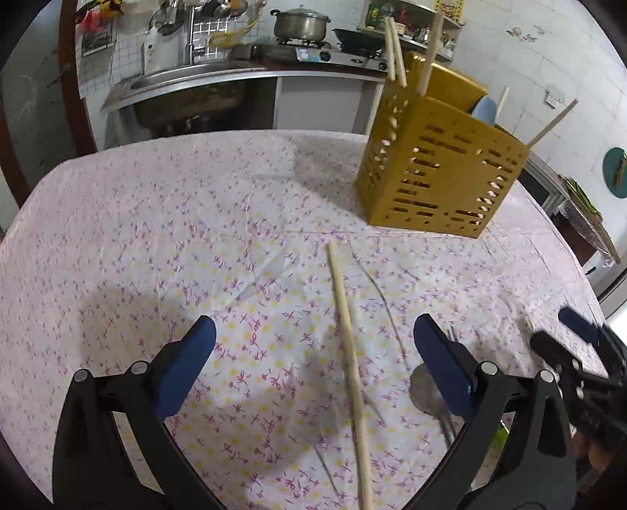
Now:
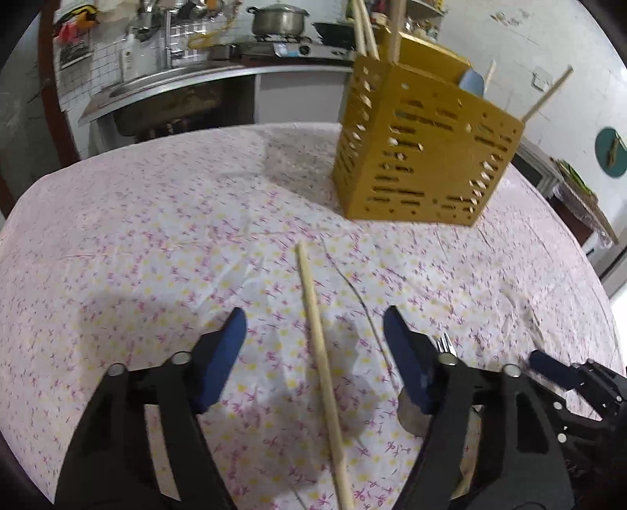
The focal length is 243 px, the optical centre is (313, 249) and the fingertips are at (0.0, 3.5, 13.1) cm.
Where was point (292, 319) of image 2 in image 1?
[323, 307]
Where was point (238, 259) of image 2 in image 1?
[277, 253]
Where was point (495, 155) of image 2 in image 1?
[502, 176]
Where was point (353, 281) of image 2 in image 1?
[374, 278]
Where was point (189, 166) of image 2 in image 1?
[224, 165]
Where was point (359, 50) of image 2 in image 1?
[389, 73]
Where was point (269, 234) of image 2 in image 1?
[303, 233]
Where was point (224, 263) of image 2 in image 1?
[265, 255]
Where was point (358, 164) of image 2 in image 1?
[383, 178]
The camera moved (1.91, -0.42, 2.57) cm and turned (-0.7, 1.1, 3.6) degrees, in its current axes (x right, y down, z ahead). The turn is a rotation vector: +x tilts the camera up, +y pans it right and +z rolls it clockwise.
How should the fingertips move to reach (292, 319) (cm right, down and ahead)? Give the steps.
Match in image 1: (323, 307)
Lens distortion: small
With the camera's turn undone = (323, 307) rotated by (0.7, -1.1, -3.6) degrees = (322, 303)
Parallax in x = 322 - 292 = 30 px
Pixels from centre = 322 - 313 = 9 px
Depth = (focal length * move right - pixels from centre * move ahead) / parallax = (243 * 1.91 - 9 * 2.57) / 30 = (464.13 - 23.13) / 30 = 441 / 30 = 14.7 cm
Right of the camera: about -1.3 cm
Down from the camera: about 4.4 cm
From the fingertips = (right, down, depth) - fingertips = (-1.3, 4.4, 14.7) - (0.0, 3.5, 13.1) = (-1.3, 0.9, 1.6) cm
Between the fingers? maybe
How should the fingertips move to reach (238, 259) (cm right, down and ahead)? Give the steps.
Match in image 1: (277, 253)
Lens distortion: too large to triangulate
Depth by eye: about 15.9 cm
Right of the camera: about -5.1 cm
Down from the camera: about 0.7 cm
From the fingertips = (right, down, depth) - fingertips = (-5.1, 0.7, 15.9) - (0.0, 3.5, 13.1) = (-5.1, -2.8, 2.8) cm
Between the fingers? no
